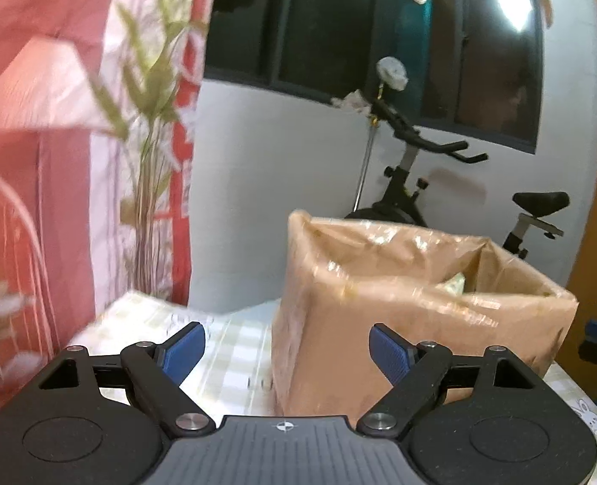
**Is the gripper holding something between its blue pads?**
No, there is nothing gripped between the blue pads.

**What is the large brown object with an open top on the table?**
A cardboard box

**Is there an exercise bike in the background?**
Yes, there is.

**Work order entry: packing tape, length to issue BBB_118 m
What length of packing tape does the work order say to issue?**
BBB_118 m

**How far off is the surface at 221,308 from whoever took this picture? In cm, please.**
134.5 centimeters

